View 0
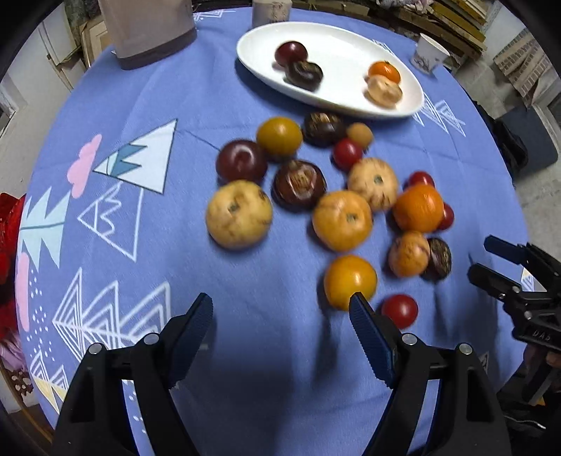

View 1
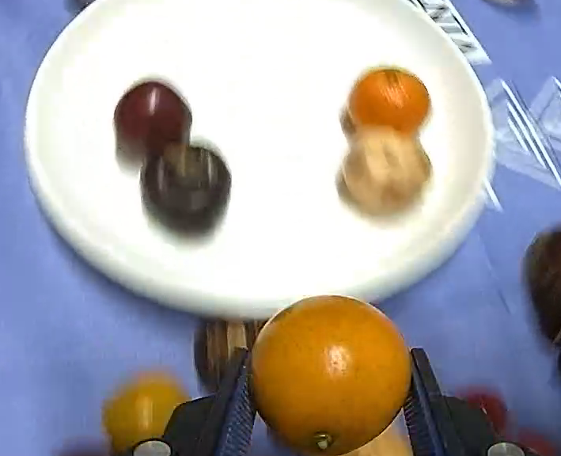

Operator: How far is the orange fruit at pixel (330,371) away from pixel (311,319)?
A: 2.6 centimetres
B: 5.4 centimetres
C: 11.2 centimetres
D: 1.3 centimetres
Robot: D
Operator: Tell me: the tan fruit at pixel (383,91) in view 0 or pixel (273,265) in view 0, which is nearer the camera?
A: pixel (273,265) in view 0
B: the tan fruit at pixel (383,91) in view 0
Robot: A
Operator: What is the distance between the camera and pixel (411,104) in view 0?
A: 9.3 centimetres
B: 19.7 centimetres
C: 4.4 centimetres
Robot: B
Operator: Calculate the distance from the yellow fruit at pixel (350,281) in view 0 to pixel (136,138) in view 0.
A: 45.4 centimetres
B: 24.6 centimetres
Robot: B
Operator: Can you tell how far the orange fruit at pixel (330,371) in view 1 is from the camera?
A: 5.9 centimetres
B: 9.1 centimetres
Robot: B
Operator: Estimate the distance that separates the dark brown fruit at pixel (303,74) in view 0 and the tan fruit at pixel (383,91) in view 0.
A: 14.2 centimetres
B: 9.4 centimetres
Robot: B
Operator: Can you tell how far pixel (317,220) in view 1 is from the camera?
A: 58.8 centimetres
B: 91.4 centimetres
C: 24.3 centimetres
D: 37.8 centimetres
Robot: C
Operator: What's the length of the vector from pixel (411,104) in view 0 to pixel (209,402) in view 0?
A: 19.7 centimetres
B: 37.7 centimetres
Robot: B
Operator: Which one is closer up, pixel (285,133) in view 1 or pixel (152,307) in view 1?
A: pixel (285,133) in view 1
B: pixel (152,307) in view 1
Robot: B
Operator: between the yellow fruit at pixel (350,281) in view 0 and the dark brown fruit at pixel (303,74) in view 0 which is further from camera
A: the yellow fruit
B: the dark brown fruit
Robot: B
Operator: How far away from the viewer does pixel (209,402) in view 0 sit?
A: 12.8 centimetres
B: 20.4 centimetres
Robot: A
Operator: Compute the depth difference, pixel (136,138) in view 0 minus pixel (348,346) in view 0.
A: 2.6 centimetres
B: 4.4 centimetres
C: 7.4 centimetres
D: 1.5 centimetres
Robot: A
